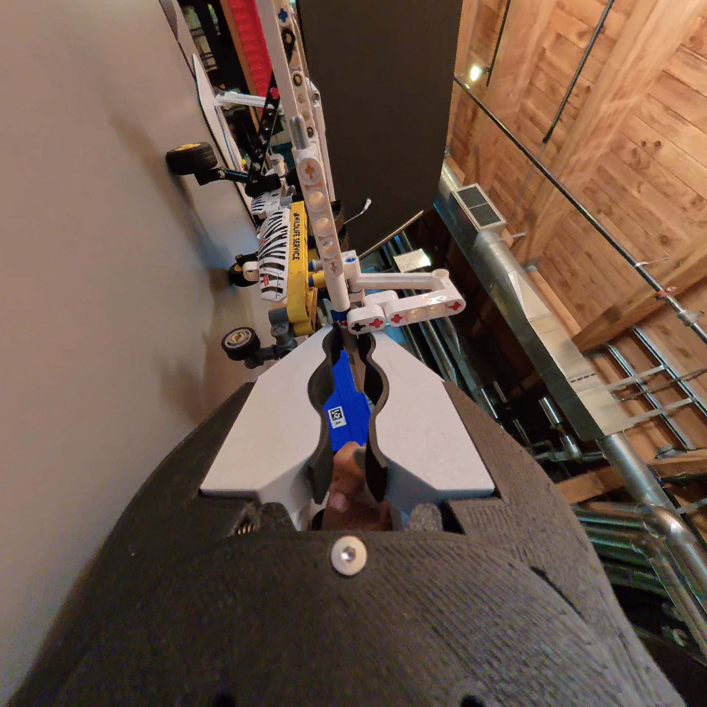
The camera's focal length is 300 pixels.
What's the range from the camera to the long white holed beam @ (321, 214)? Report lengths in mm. Roughly 98 mm.
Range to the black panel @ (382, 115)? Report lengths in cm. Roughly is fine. Roughly 47 cm.
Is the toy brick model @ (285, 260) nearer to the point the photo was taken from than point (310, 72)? Yes.
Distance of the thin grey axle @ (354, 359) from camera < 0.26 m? Yes.
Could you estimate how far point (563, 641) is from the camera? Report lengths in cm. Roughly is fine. Roughly 4 cm.
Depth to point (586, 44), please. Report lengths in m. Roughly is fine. Roughly 2.42 m.
